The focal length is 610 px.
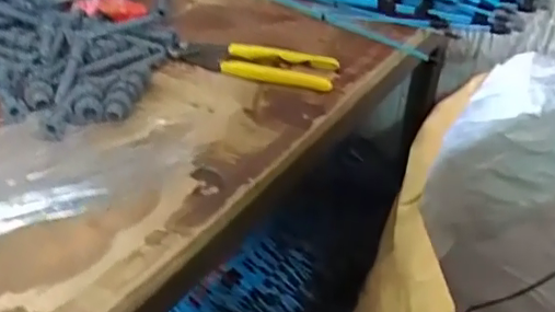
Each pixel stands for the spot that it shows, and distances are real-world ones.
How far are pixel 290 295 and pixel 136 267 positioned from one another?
0.508 metres

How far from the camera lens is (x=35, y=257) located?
1.343 ft

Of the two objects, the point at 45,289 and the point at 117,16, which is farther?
the point at 117,16

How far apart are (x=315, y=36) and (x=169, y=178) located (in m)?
0.277

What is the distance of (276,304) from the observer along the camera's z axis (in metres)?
0.877

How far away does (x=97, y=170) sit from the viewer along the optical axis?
0.481 meters

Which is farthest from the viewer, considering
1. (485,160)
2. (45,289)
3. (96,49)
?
(485,160)

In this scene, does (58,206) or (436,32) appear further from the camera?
(436,32)

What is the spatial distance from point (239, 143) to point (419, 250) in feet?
0.565

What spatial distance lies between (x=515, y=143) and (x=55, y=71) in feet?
1.843

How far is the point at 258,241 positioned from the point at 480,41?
1.352ft

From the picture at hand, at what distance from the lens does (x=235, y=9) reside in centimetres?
72.6

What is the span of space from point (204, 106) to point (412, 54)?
237 mm

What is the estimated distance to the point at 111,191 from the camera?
0.458 metres

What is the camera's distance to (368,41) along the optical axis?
64.6 cm

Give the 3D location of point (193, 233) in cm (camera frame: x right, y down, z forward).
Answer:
(-6.0, 5.5, 43.0)

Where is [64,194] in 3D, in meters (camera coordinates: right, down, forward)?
(-0.162, 0.029, 0.459)

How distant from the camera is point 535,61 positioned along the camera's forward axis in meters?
0.708

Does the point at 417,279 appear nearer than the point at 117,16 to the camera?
Yes

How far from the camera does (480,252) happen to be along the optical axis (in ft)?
3.068

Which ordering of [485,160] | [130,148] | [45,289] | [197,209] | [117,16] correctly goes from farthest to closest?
[485,160], [117,16], [130,148], [197,209], [45,289]

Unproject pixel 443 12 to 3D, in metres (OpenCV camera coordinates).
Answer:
(0.181, -0.156, 0.659)

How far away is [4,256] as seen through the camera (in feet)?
1.331
